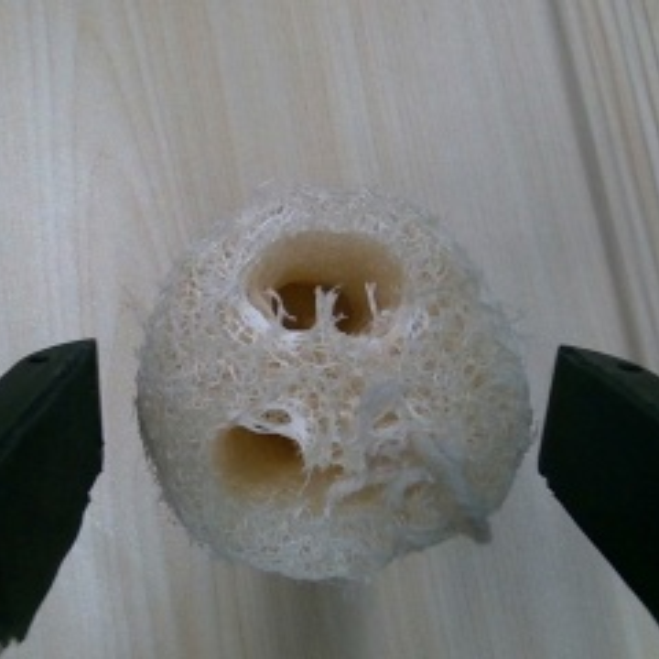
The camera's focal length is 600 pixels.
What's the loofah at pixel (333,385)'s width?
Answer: Measured across, the loofah at pixel (333,385) comes to 59 mm.
